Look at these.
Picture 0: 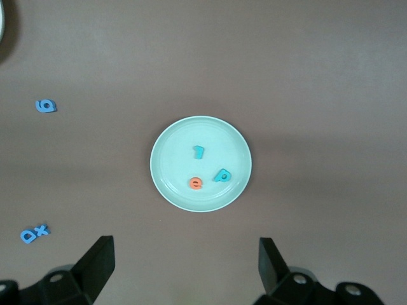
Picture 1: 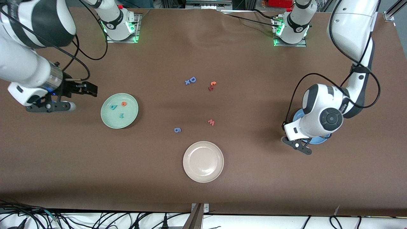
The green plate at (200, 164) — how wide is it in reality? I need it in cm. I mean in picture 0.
About 20 centimeters
